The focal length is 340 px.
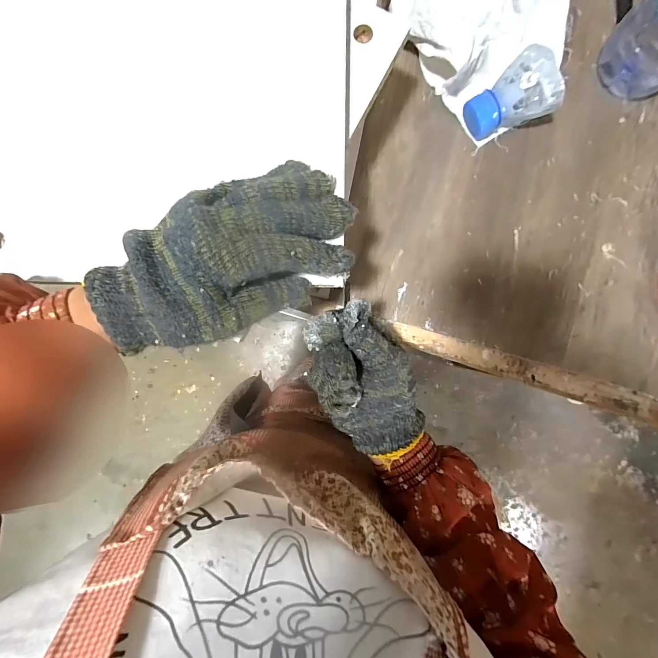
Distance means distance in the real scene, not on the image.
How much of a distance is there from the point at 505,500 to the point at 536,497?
0.114 metres

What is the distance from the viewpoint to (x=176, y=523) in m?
0.176

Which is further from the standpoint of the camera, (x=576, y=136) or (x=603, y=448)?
(x=603, y=448)

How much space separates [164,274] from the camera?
0.181 meters

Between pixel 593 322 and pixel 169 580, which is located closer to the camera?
pixel 169 580

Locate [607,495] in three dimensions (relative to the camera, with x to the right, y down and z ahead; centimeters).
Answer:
(90.6, 54.2, 109.6)

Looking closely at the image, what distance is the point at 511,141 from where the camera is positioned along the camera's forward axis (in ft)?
1.051

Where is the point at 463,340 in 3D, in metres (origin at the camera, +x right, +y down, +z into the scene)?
(0.127, 0.011, 0.319)

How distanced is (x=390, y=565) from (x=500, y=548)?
0.135 meters

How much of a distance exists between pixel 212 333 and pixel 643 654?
1.661 meters

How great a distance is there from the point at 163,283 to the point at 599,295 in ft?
1.200

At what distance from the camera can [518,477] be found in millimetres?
1121

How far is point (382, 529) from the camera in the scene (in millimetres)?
203

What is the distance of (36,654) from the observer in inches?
4.96

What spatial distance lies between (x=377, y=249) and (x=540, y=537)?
125.6cm

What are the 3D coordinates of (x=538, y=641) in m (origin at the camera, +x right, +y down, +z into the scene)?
(0.135, 0.202, 0.218)

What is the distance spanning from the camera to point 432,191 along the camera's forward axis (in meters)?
0.323

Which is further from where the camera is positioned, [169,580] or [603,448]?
[603,448]

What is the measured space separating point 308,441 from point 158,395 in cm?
104.4

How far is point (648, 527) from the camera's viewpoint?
1.113m

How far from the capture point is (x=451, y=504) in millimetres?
255

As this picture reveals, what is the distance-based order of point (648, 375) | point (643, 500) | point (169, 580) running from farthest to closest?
point (643, 500)
point (648, 375)
point (169, 580)

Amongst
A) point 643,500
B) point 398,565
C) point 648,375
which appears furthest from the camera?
point 643,500
